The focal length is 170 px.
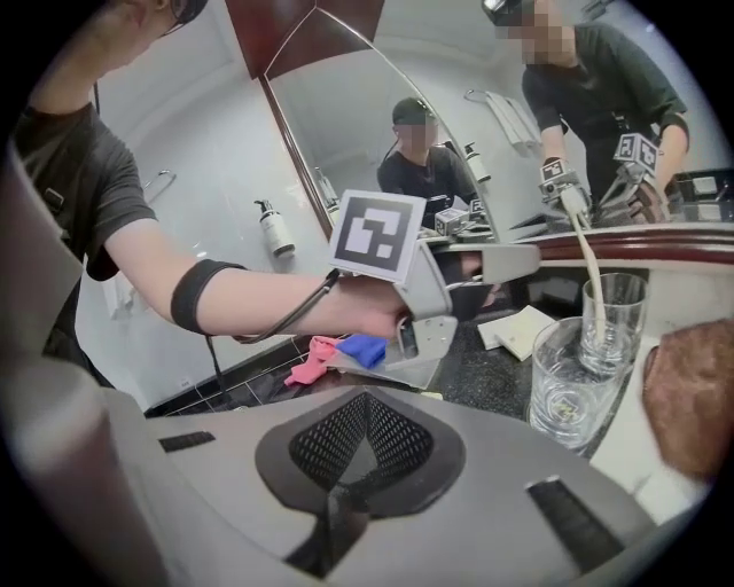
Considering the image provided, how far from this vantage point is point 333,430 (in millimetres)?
69

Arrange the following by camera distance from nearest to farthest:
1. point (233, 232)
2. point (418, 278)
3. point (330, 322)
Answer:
point (418, 278) < point (330, 322) < point (233, 232)

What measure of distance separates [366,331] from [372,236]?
93 millimetres

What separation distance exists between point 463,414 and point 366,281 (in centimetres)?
12.4

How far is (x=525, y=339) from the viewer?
0.193m

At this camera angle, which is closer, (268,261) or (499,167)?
(268,261)

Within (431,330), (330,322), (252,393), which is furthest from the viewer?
(252,393)

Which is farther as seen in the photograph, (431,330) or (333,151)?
(333,151)

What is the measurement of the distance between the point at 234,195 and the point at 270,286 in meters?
0.519

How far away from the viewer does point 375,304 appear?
16.1 centimetres

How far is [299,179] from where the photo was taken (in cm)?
44.6

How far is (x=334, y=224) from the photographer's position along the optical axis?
1.533ft

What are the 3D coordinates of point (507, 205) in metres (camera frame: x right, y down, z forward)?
(0.636, -0.426, 0.615)

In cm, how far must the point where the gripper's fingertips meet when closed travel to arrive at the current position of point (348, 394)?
1.8

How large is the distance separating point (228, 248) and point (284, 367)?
413 mm

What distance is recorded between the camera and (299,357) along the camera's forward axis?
510 mm

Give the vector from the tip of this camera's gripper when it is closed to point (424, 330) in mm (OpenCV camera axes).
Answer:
(55, -25, 37)

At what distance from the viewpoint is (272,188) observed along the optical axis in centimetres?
43.4

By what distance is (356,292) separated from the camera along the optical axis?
0.159 metres

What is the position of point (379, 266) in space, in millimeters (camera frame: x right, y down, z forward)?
(7, -22, 120)

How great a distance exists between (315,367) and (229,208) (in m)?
0.544

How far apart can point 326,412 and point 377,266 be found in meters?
0.094

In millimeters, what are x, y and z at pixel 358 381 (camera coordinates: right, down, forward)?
(-22, 166, 326)

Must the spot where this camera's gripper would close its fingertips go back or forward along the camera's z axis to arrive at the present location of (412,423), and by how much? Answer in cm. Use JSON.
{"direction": "back", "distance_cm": 4.4}

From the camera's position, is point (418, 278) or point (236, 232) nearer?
point (418, 278)

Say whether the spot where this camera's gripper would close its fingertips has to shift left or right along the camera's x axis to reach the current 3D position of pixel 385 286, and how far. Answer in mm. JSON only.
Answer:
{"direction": "right", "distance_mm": 22}

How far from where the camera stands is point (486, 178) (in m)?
0.512
